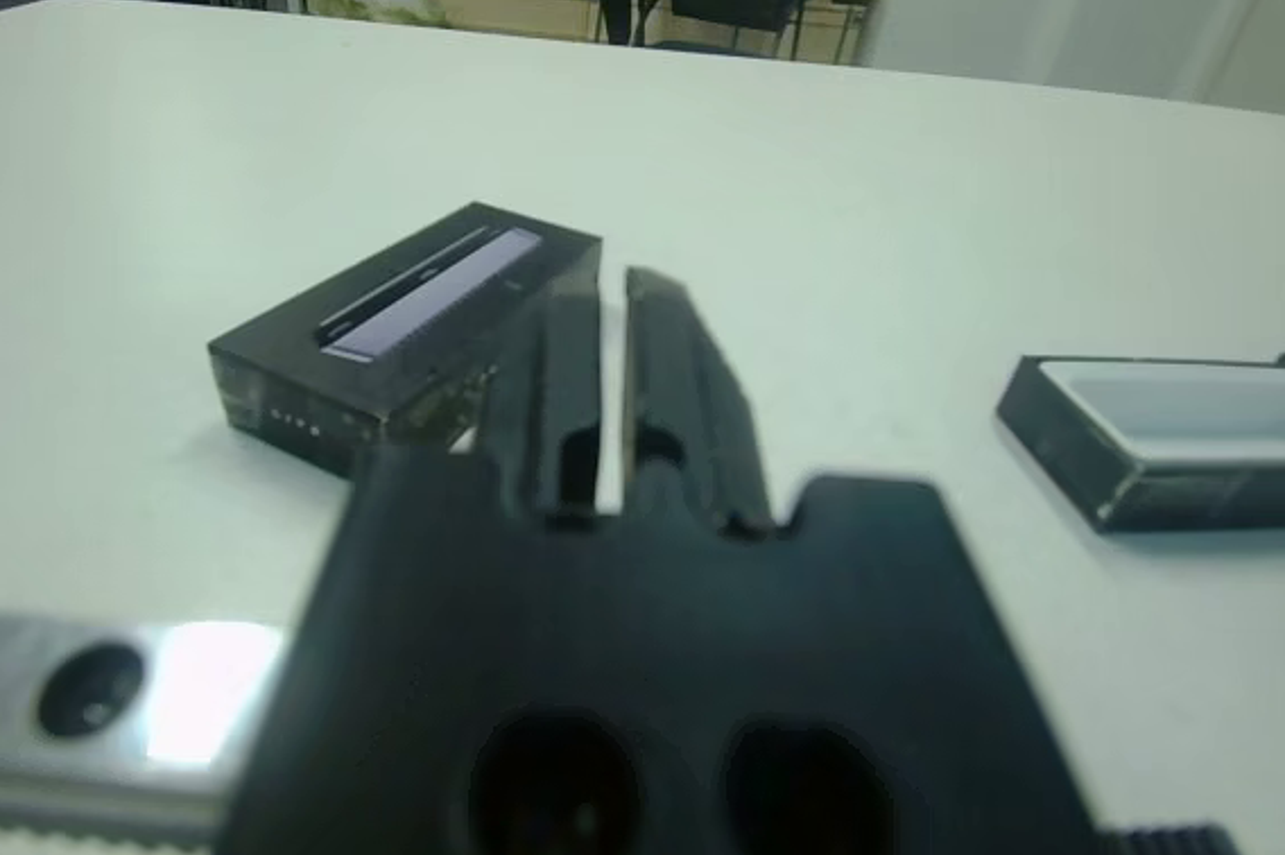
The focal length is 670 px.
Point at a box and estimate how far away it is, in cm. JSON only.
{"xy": [385, 353], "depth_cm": 16.9}
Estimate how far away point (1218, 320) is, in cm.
28.1
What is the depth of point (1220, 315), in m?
0.284
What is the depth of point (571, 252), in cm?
22.6
